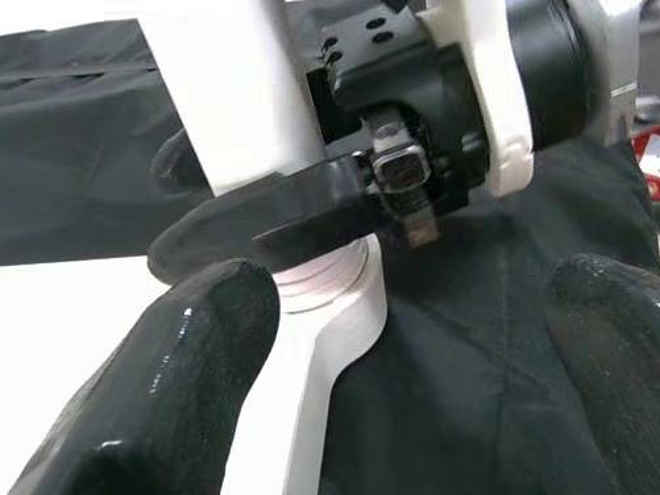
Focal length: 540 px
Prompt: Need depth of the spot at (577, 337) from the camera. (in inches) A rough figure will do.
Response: 3in

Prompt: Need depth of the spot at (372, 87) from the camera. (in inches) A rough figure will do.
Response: 5in

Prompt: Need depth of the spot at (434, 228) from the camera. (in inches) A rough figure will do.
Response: 6in

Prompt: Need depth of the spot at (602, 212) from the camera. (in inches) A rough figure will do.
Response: 9in

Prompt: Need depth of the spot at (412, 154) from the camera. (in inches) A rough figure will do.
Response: 5in

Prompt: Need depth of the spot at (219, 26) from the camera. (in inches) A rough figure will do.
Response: 6in

